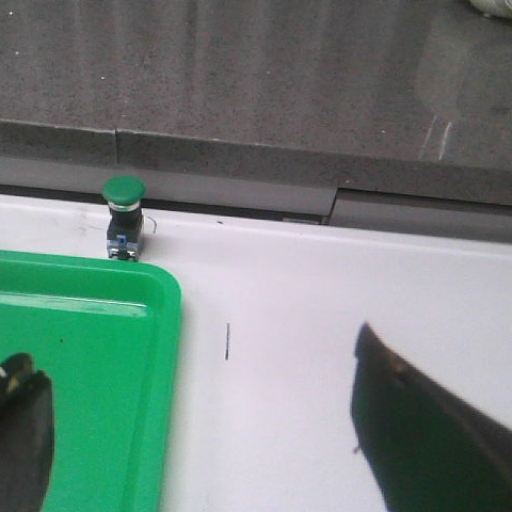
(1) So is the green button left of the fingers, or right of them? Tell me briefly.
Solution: That's left.
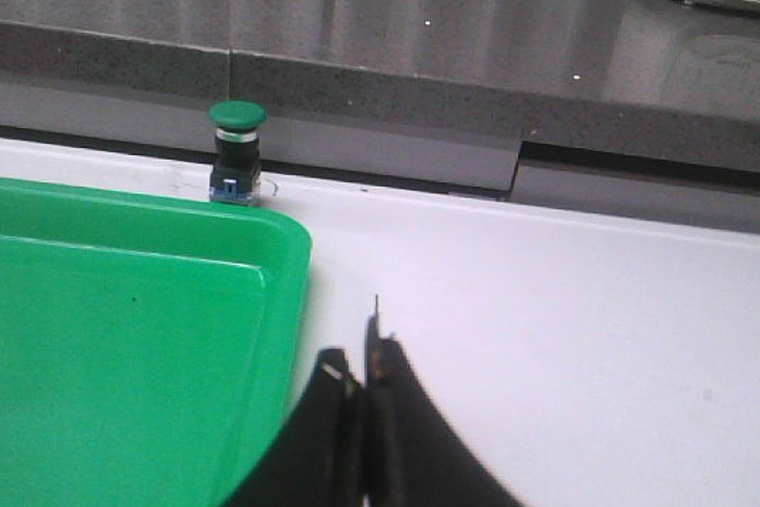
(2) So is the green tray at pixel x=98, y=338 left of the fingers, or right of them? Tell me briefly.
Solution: That's left.
